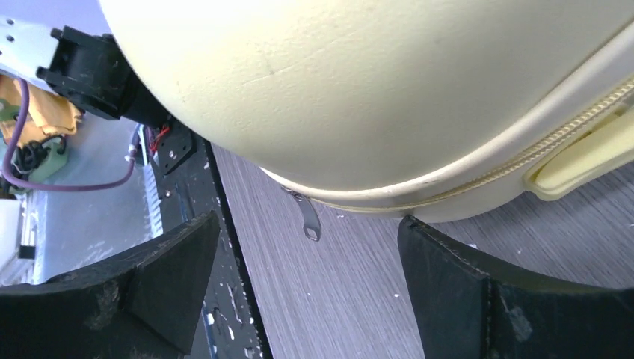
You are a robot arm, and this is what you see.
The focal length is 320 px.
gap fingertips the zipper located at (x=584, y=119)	107 mm
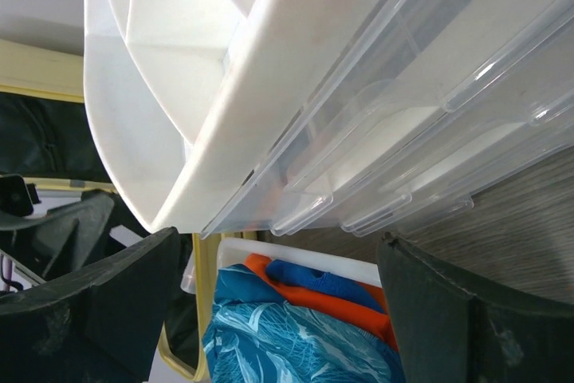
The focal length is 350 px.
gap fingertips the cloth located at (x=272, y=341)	121 mm
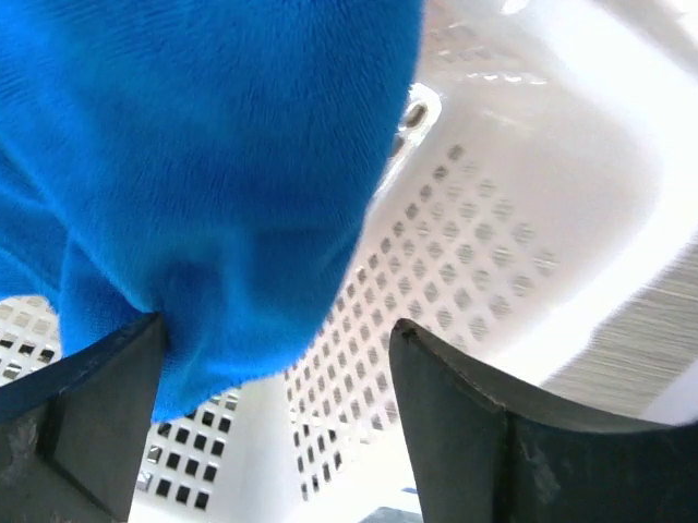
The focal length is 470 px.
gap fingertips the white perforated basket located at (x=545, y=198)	91 mm
